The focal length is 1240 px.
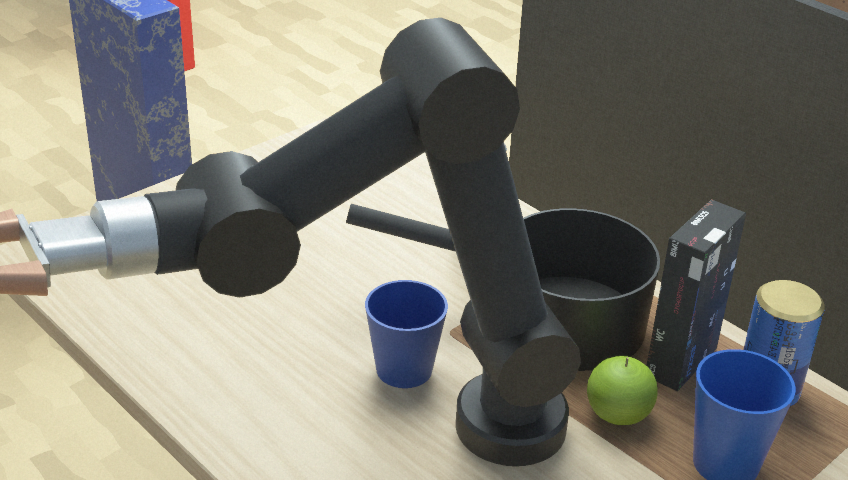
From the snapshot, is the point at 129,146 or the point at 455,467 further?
the point at 129,146

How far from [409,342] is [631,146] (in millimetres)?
766

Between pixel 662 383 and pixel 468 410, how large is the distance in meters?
0.226

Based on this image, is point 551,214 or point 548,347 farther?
point 551,214

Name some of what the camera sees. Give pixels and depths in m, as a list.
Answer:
- box (694, 292): 1.218 m

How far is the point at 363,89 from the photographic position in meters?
3.238

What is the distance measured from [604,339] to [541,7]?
2.547 ft

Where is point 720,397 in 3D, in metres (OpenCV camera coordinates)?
(0.286, 0.152, 1.202)

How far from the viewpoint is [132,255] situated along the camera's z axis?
3.109ft

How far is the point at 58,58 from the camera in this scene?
332.3 cm

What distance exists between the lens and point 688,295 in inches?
48.20

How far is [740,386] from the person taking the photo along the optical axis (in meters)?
1.196

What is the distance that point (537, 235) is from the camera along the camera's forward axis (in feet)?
4.595

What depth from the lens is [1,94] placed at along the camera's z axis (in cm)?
314.9

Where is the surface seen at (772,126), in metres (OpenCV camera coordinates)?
(0.468, -0.153, 1.673)

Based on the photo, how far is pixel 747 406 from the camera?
1.202 metres

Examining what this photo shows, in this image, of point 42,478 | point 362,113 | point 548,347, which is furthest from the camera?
point 42,478

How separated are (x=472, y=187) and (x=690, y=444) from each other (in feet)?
1.295
